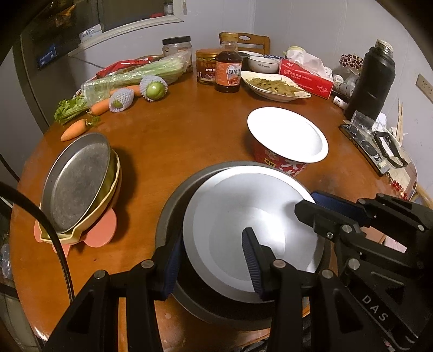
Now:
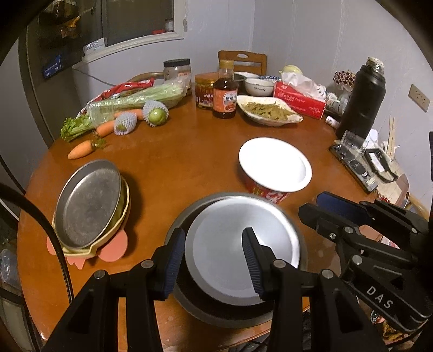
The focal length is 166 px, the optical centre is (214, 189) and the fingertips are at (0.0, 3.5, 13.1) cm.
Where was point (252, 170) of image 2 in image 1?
[262, 137]
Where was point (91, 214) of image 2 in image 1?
[79, 194]
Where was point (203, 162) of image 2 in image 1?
[205, 134]
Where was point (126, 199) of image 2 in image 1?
[115, 173]
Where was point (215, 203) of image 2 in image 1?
[217, 175]
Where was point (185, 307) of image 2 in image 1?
[185, 306]
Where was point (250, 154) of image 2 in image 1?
[260, 121]
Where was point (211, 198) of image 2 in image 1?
[212, 169]
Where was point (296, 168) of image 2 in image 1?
[310, 139]
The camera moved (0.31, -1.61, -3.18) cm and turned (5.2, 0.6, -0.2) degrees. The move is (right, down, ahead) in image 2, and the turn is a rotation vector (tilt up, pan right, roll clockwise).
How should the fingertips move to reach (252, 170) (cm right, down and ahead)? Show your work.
Match in image 1: (262, 137)
Lens distortion: too large to triangulate
Depth: about 21.1 cm
Right of the camera = (x - centre x) * depth / focal length = (252 - 214) * 21.1 / 166 = 4.8 cm
Down from the camera = (y - centre y) * depth / focal length = (170 - 189) * 21.1 / 166 = -2.4 cm
Offset = (right, down, depth) - fingertips = (4.8, -2.4, 21.1) - (0.0, 3.5, 13.1) = (4.8, -5.9, 8.0) cm
Between the fingers? no
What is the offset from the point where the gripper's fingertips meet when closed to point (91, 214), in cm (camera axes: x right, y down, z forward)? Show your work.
Match in image 1: (79, 194)
Lens distortion: too large to triangulate
Depth: about 18.4 cm
Right of the camera: about -17.2 cm
Down from the camera: about 3.6 cm
Offset = (right, down, depth) - fingertips = (-17.2, 3.6, 18.4) - (0.0, 3.5, 13.1) = (-17.2, 0.1, 5.3) cm
Between the fingers? no
